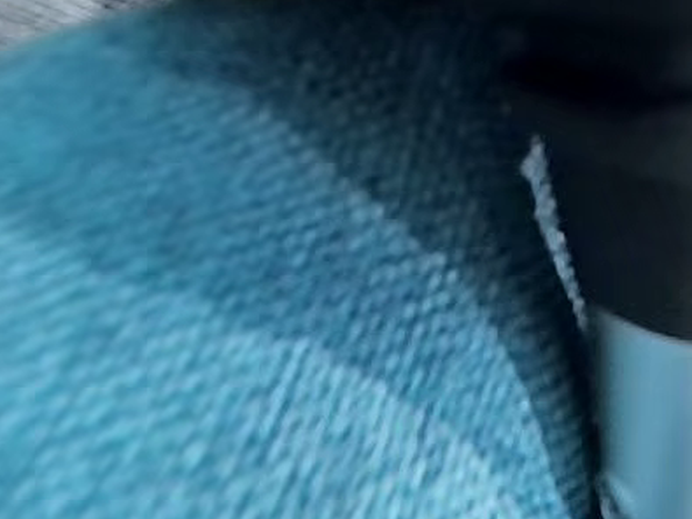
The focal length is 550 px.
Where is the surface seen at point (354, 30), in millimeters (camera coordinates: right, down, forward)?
(1, -35, 85)

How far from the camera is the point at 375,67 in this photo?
0.269 feet

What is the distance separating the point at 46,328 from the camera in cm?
6.5

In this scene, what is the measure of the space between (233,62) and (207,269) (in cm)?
3.2

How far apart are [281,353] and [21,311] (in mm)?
30

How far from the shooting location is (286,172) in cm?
7.5

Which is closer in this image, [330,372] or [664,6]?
[664,6]

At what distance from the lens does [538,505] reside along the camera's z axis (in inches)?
2.75

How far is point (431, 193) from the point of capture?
7.5cm

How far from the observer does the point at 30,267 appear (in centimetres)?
6.9

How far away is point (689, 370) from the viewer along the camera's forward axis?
0.06 m

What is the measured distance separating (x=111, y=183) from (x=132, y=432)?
1.27 inches

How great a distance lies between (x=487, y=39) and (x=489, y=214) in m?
0.03

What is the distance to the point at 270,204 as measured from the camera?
0.241 feet

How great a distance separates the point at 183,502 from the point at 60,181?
4.3 centimetres

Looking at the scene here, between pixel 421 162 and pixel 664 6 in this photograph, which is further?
pixel 421 162

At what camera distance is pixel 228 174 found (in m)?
0.07

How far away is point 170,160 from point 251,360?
3.0 cm

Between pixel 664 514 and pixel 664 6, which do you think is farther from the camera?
pixel 664 514

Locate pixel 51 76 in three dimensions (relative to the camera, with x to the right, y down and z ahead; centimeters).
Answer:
(-4.2, -2.6, 8.2)

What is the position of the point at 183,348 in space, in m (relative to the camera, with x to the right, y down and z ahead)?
(-0.019, 0.010, 0.066)
